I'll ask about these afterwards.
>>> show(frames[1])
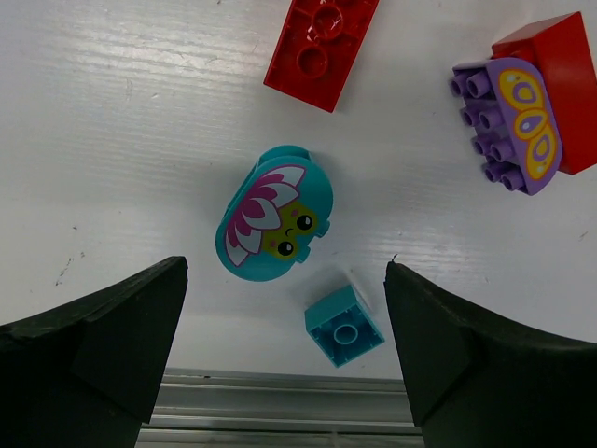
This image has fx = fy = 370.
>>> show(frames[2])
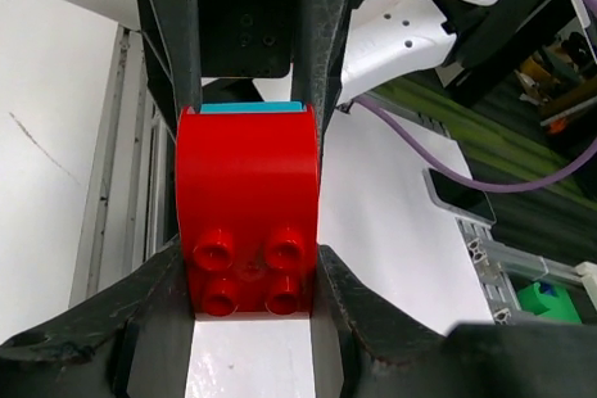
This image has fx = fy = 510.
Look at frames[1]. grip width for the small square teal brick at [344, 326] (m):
0.031
